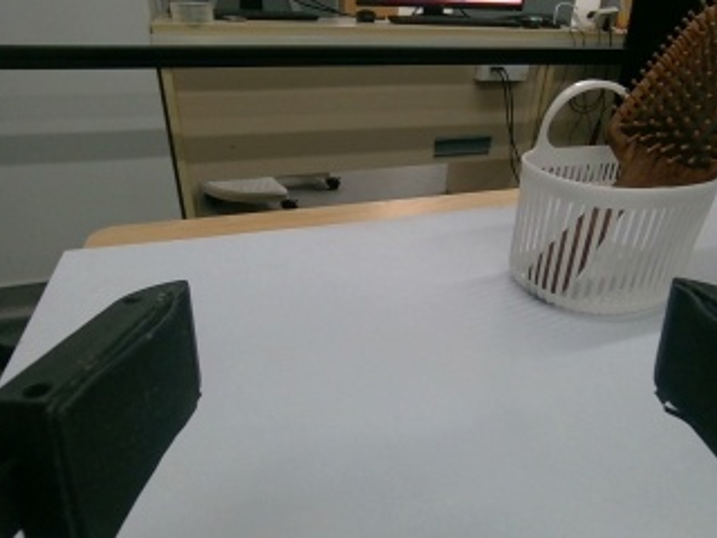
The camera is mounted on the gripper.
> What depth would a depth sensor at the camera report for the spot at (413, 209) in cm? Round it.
55 cm
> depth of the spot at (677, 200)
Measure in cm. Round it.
29 cm
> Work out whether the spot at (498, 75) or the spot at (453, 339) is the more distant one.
The spot at (498, 75)
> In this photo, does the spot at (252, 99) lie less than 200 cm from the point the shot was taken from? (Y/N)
Y
